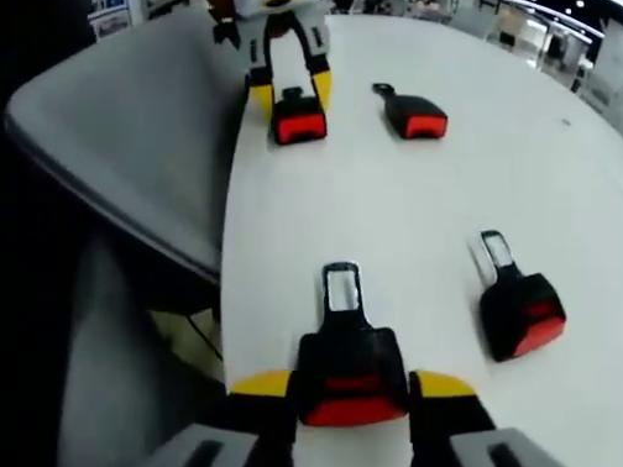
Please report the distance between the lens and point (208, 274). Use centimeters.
Around 17.4 centimeters

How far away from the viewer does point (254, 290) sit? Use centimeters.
Around 15.7 centimeters

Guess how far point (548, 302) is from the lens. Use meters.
Around 0.097 meters

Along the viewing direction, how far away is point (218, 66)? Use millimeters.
Around 328 millimeters

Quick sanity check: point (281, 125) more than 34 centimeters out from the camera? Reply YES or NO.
NO

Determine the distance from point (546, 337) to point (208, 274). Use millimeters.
Around 221 millimeters

